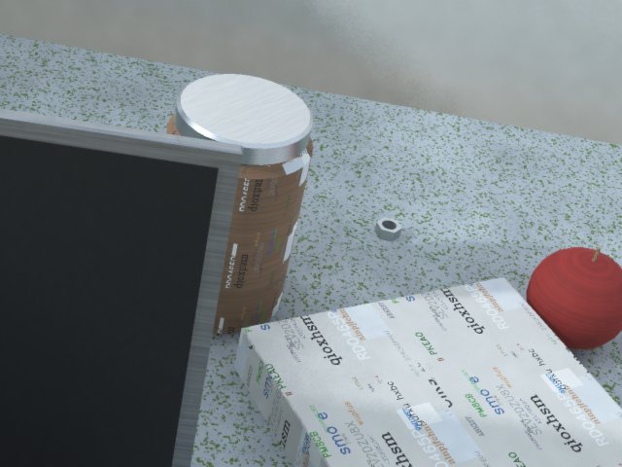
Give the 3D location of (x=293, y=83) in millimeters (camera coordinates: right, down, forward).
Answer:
(-16, -137, 1095)

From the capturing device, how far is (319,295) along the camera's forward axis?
79.0cm

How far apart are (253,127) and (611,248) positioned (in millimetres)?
348

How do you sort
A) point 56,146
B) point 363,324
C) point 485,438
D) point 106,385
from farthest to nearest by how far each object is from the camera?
point 363,324
point 485,438
point 106,385
point 56,146

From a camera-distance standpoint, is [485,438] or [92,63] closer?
[485,438]

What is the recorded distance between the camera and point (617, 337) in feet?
2.663

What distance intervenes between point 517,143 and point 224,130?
399mm

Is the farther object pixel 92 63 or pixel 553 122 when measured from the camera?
pixel 553 122

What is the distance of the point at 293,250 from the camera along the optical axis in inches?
32.45

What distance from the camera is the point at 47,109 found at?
2.986ft

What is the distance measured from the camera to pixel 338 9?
1050 mm

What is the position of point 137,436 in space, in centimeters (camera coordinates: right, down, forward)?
(-8.3, 9.7, 57.8)

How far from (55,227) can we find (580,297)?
1.198ft

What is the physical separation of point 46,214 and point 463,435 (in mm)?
272

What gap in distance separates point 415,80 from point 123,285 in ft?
1.974

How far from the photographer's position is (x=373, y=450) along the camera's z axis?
0.640m

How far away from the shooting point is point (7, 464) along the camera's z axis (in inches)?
23.01

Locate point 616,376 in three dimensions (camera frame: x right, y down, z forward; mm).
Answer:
(198, 92, 779)

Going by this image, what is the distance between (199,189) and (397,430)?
0.696 ft

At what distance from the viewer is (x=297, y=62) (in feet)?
3.552

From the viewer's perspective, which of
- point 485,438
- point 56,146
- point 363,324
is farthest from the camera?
point 363,324

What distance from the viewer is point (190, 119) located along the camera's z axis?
0.668 meters
